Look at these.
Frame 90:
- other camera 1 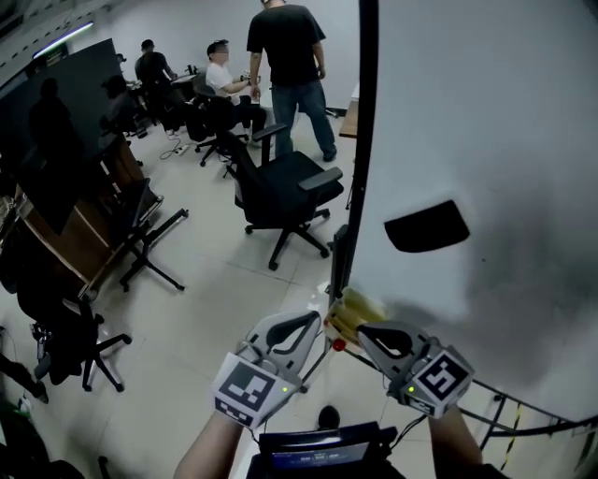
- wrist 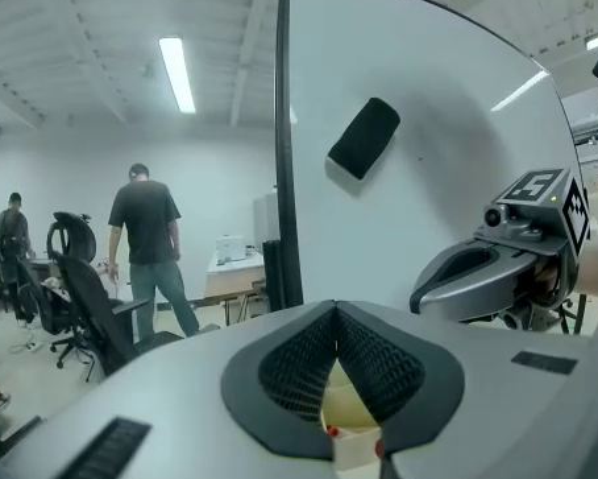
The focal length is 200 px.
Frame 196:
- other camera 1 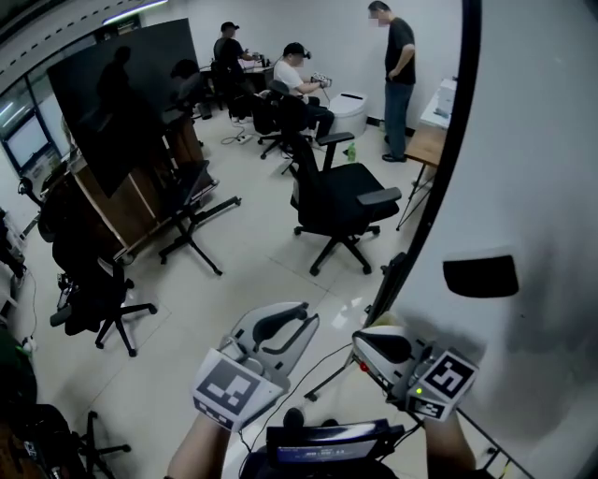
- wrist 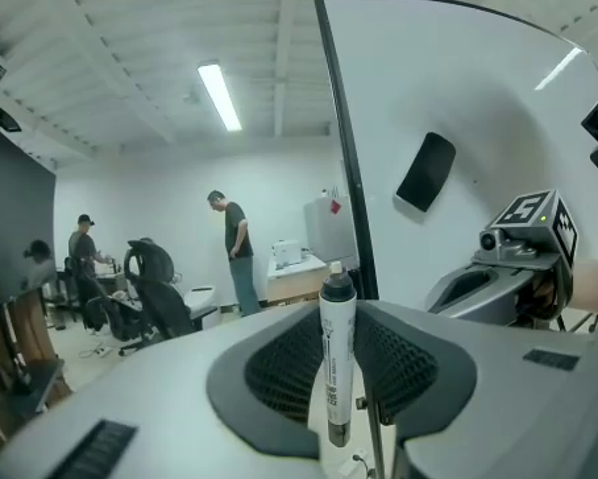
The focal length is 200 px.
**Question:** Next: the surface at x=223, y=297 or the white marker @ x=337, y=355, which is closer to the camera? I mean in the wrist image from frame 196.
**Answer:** white marker @ x=337, y=355

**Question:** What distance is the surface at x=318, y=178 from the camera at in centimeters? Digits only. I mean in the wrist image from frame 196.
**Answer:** 312.3

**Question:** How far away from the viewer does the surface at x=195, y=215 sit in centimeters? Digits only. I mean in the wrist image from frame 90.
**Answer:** 276.8

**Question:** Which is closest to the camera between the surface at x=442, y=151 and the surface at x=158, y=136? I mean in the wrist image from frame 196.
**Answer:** surface at x=442, y=151

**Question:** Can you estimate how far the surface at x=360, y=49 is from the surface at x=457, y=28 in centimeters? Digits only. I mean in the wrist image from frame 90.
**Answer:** 35.6

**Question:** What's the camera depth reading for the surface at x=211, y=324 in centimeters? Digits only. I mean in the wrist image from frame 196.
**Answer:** 273.2

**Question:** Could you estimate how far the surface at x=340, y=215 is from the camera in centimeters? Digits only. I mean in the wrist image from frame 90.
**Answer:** 24.6

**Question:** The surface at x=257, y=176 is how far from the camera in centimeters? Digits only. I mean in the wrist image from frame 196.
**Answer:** 304.7

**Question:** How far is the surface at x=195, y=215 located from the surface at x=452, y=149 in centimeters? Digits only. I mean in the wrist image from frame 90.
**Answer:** 306.4

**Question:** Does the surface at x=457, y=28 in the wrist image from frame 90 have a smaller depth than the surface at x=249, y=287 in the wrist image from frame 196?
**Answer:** yes

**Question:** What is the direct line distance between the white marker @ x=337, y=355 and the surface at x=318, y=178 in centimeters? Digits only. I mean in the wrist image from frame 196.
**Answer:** 319.9

